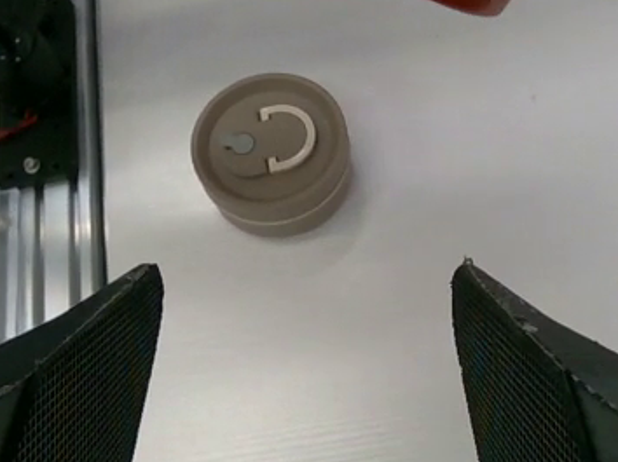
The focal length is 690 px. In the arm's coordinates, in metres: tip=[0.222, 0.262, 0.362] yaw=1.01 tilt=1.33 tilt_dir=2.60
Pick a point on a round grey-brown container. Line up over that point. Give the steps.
Round grey-brown container: at (271, 140)
Where the gripper would land: (350, 446)
Offset right in the image ≈ -0.051 m
Offset up in the image ≈ 0.205 m
Image right, in the arm's axes = (cos(yaw), sin(yaw)) = (cos(1.01), sin(1.01)) = (0.532, 0.847)
Image up, in the arm's axes = (-sin(yaw), cos(yaw)) = (-0.847, 0.532)
Move = offset right * image right + offset up * image up = -0.051 * (0.532, 0.847) + 0.205 * (-0.847, 0.532) = (-0.201, 0.066) m
Target = tip + move = (0.222, 0.262) + (-0.201, 0.066) = (0.021, 0.328) m
Distance to move = sqrt((-0.201)^2 + 0.066^2) = 0.212 m
Lined up to begin with (within 0.02 m)? 0.212 >= 0.02, so no
